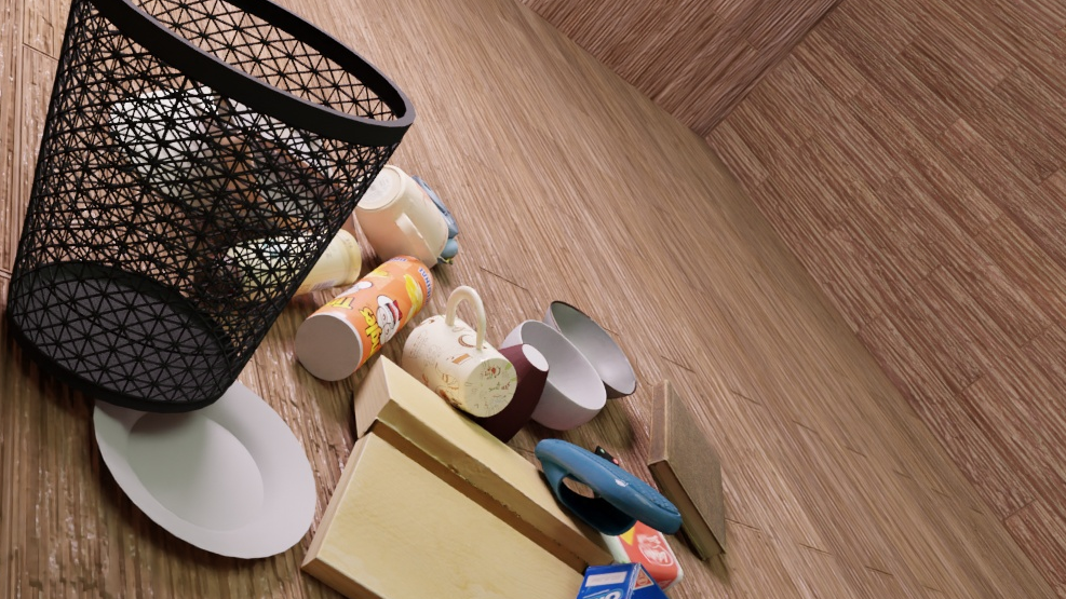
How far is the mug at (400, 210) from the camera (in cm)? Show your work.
Opposite edges: (375, 177), (433, 266)
Real span across the line of sight ≈ 11.4 cm
Apparent span = √((433 − 375)² + (266 − 177)²) = 106 px
Focal length ≈ 990 px
Depth = focal length × real span / apparent span = 990 × 11.4 / 106 = 106.5 cm
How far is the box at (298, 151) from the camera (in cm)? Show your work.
Opposite edges: (216, 121), (345, 176)
Real span across the line of sight ≈ 13.6 cm
Apparent span = √((345 − 216)² + (176 − 121)²) = 140 px
Depth = focal length × real span / apparent span = 990 × 13.6 / 140 = 96.2 cm
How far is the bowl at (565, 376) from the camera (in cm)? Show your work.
Opposite edges: (530, 320), (577, 428)
Real span across the line of sight ≈ 13.2 cm
Apparent span = √((577 − 530)² + (428 − 320)²) = 118 px
Depth = focal length × real span / apparent span = 990 × 13.2 / 118 = 110.7 cm
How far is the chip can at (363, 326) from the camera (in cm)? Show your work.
Opposite edges: (304, 367), (425, 265)
Real span across the line of sight ≈ 15.2 cm
Apparent span = √((425 − 304)² + (367 − 265)²) = 158 px
Depth = focal length × real span / apparent span = 990 × 15.2 / 158 = 95.2 cm
